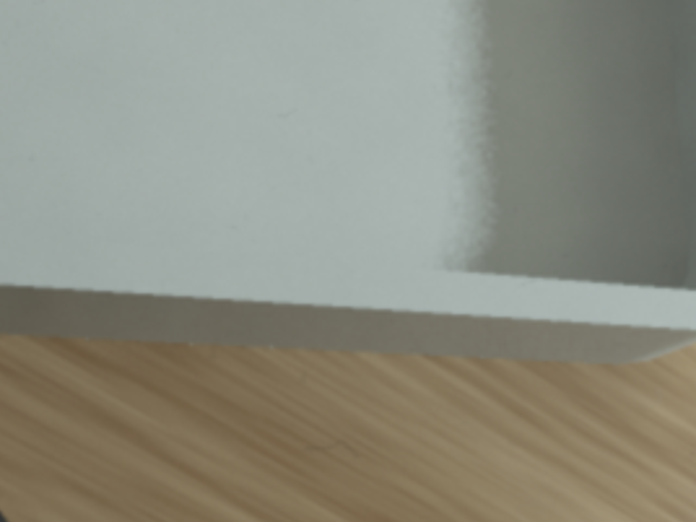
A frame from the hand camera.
**Who's closer to the camera, the spot at (611, 396) or the spot at (32, 333)?**
The spot at (32, 333)

**Where along the depth axis is the spot at (102, 481), counting from the camera? Report lengths in centimetres. No need to be exact.**
17 centimetres

**I'm wondering how far the tray at (107, 1) is from the spot at (102, 481). Report lengths in centimetres. No need to be exact.**
7 centimetres

**Compute the depth of the tray at (107, 1) in camera coordinates. Report lengths in centimetres. No need to be exact.**
19 centimetres

**I'd like the distance from the camera to the spot at (338, 89). Report lengths in centimetres. No need to be exact.**
20 centimetres

